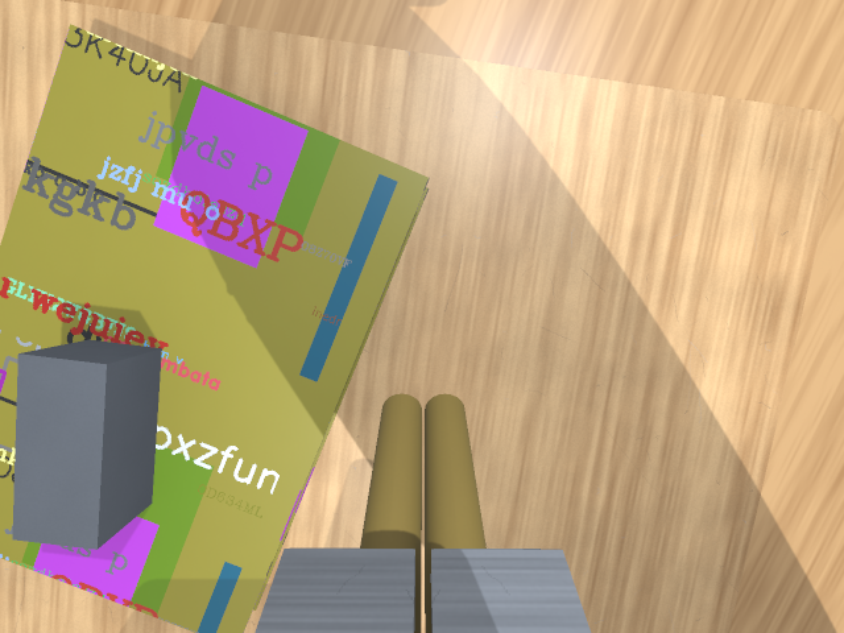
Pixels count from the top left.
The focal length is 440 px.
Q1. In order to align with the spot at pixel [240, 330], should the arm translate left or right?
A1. It's left for the spot at pixel [240, 330].

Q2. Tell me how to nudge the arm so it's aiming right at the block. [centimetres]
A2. Slide 11.4 cm left and 1.7 cm down.

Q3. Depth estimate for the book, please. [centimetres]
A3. Depth: 17.2 cm.

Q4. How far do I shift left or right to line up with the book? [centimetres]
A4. Should be 8.4 cm left.

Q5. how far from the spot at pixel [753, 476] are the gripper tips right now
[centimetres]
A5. About 17.4 cm straight-line.

